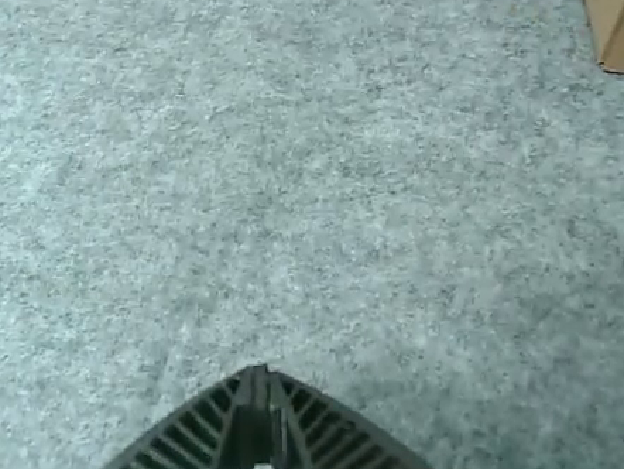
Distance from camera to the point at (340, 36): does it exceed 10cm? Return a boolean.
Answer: True
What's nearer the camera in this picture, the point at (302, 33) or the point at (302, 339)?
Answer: The point at (302, 339)
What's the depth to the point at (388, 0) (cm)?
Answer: About 26.8cm
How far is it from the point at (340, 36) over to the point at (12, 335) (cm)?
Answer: About 16.4cm
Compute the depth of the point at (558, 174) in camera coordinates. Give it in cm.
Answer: About 21.7cm
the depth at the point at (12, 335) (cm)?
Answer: About 19.8cm
